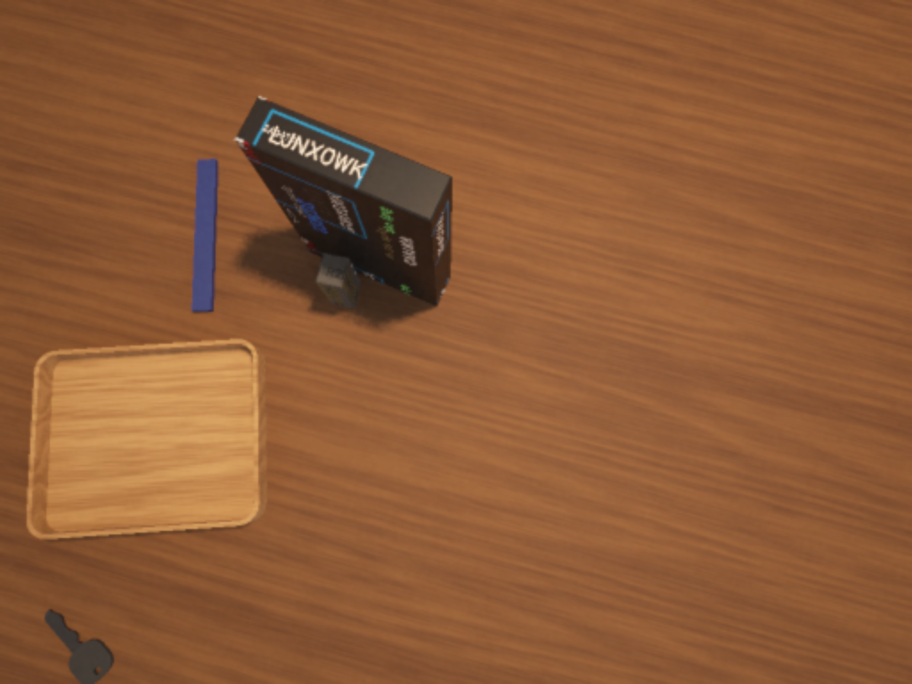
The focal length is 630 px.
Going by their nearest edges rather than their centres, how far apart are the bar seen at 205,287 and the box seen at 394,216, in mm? 61
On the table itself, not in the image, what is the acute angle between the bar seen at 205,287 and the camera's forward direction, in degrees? 6
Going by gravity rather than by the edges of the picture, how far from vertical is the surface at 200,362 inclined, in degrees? 90
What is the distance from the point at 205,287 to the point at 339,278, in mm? 104
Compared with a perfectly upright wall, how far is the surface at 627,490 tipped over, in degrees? 90
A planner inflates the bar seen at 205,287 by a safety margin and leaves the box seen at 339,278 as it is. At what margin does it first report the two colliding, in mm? 75
